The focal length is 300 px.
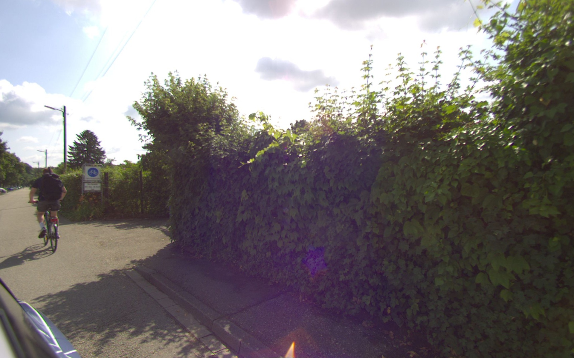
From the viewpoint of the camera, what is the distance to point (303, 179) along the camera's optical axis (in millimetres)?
3468

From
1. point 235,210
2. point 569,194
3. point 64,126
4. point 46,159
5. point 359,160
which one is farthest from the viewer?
point 46,159

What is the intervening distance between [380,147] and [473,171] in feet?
2.72

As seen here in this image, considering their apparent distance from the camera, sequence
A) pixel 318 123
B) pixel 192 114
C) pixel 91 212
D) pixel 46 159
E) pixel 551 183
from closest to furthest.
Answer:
1. pixel 551 183
2. pixel 318 123
3. pixel 192 114
4. pixel 91 212
5. pixel 46 159

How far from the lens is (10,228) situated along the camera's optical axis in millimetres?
10654

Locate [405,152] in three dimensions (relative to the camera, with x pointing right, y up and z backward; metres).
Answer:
(1.03, 0.21, -2.49)

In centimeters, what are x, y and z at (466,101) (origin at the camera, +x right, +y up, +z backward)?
(147, 60, -239)

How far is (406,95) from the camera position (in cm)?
274

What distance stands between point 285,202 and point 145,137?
148 inches

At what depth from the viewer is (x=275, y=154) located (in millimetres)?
4003

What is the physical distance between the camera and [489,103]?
2.20 metres

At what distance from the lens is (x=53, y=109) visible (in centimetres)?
2354

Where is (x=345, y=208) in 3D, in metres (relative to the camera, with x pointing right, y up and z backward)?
(0.65, -0.30, -3.08)

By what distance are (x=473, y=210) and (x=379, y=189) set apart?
0.89m

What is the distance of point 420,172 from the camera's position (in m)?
2.35

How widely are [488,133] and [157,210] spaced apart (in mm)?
11332

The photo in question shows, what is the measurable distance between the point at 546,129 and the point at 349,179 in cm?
154

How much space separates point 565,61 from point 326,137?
6.04ft

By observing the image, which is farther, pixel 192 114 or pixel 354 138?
pixel 192 114

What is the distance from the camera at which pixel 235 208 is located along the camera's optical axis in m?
4.77

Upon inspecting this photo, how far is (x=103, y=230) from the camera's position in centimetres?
920

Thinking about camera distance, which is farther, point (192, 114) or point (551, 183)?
point (192, 114)

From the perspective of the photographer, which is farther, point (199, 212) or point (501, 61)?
point (199, 212)
